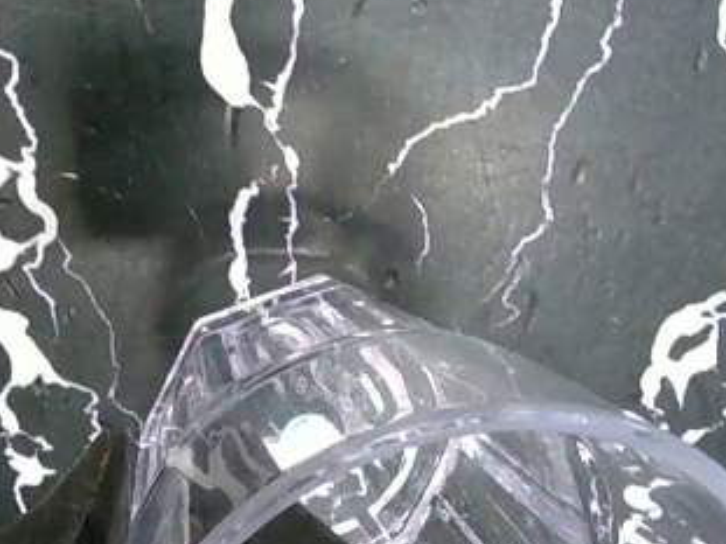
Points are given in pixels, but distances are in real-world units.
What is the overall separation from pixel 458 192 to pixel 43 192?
0.279 feet

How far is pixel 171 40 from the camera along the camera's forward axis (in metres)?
0.173

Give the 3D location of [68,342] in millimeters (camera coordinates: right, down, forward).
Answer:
(-65, 15, 195)

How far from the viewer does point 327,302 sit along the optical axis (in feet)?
0.648

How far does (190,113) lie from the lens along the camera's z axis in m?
0.179

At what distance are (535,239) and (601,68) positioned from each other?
36 mm

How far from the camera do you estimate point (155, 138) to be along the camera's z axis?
0.590ft

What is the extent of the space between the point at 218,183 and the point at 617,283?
90mm

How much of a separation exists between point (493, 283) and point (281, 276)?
4.6 centimetres

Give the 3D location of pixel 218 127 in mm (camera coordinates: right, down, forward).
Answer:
(-29, -28, 181)

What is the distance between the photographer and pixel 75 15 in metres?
0.167

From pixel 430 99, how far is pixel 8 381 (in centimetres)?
10.9

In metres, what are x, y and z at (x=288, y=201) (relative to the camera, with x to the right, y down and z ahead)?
(-0.016, -0.014, 0.190)

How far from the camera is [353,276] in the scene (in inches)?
7.86

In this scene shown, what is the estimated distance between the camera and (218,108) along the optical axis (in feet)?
0.589

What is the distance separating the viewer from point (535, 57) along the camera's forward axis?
7.34 inches

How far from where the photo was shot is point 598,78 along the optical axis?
19.0 centimetres
